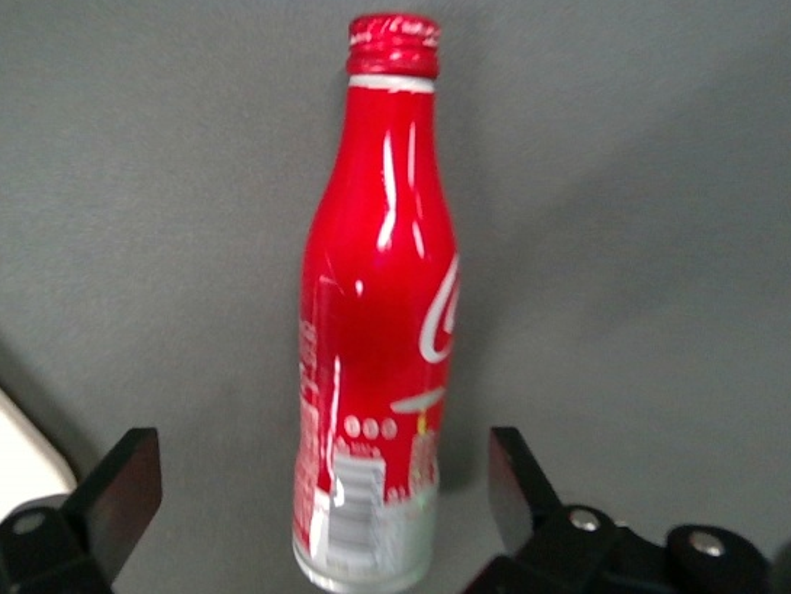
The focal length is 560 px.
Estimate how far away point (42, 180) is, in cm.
20.3
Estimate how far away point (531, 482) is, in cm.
11.0
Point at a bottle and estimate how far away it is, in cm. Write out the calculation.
Pixel: (380, 282)
Opposite edges: (300, 299), (454, 306)
Span in pixels = sqrt((454 - 300)**2 + (306 - 299)**2) = 154 px
True span ~ 4.5 cm
Distance from the camera = focal length * true span / span in pixels = 560 * 4.5 / 154 = 16.4 cm
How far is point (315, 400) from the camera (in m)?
0.167
